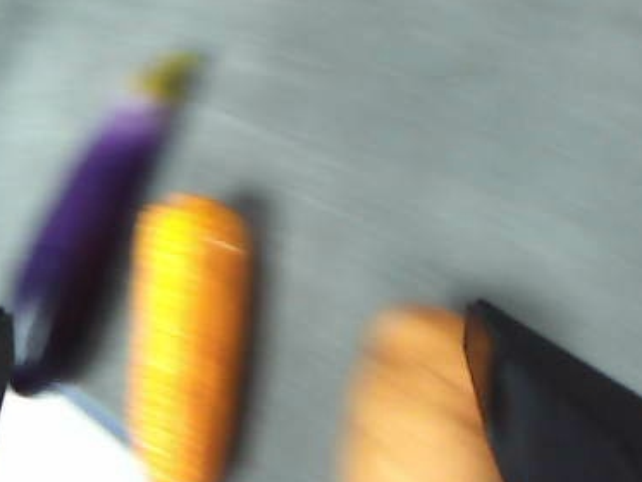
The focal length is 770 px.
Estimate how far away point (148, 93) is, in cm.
44.8
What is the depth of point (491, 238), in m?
0.313
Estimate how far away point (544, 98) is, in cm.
31.6
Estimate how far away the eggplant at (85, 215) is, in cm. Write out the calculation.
Actual size ≈ 4.4 cm
Edges: (53, 203), (129, 232)
Size in the image = sqrt((129 - 53)^2 + (232 - 203)^2) = 81 px
Distance = focal length * actual size / size in the image = 770 * 4.4 / 81 = 41.8 cm
